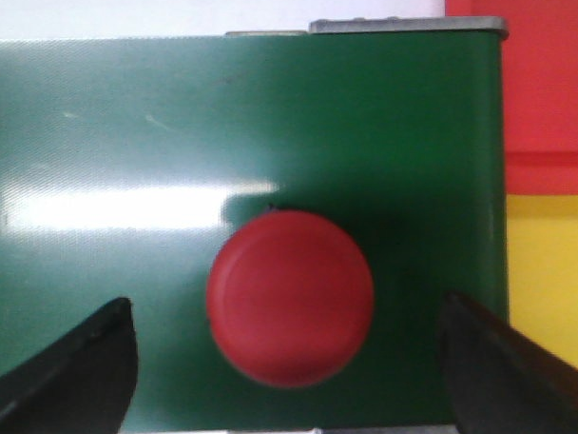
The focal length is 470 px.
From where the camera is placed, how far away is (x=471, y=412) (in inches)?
4.02

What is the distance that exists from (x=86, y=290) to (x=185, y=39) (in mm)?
104

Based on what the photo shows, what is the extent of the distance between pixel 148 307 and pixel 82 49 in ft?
0.338

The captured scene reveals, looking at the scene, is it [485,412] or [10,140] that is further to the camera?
[10,140]

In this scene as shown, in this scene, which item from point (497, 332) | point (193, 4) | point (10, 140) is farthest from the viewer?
point (193, 4)

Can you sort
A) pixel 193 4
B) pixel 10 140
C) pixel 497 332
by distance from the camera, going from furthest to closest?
pixel 193 4 → pixel 10 140 → pixel 497 332

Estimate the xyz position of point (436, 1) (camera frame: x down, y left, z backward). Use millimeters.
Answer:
(-117, -80, -254)

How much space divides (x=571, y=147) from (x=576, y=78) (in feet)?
0.125

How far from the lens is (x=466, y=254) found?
18.5 centimetres

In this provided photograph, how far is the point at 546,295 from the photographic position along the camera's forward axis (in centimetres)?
25.4

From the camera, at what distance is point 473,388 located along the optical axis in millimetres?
100

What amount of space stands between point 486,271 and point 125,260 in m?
0.140

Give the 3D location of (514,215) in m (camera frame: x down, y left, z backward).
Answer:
(-0.001, -0.120, -0.252)

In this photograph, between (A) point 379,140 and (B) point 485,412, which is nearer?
(B) point 485,412

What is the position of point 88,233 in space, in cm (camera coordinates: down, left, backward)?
(0.6, 7.7, -18.1)

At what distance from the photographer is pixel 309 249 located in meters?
0.124

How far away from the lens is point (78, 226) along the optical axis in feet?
0.593

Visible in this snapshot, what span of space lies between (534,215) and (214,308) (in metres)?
0.199

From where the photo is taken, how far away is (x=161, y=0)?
0.253 meters

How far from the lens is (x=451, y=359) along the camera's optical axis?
11.1 cm

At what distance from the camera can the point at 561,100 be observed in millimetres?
255

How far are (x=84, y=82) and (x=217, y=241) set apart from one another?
8.0cm
